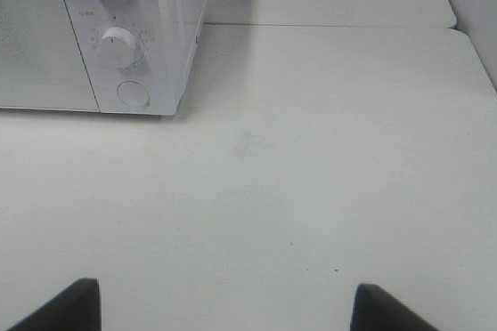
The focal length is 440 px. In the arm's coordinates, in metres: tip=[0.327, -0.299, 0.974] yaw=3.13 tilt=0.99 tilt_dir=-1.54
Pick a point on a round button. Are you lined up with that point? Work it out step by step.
Round button: pixel (134, 95)
Spot straight below the gripper: below the picture
Error right in the picture ≈ -0.114 m
Error up in the picture ≈ 0.349 m
Picture right, in the arm's axes = (cos(yaw), sin(yaw)) = (cos(3.13), sin(3.13)) = (-1.000, 0.012)
Picture up, in the arm's axes = (-sin(yaw), cos(yaw)) = (-0.012, -1.000)
Move = error right * picture right + error up * picture up = -0.114 * (-1.000, 0.012) + 0.349 * (-0.012, -1.000) = (0.110, -0.350) m
Goal = tip + move = (0.327, -0.299) + (0.110, -0.350) = (0.437, -0.649) m
Length of the move = sqrt(0.110^2 + (-0.350)^2) = 0.367 m
Lined up (within 0.02 m)? 0.367 >= 0.02, so no
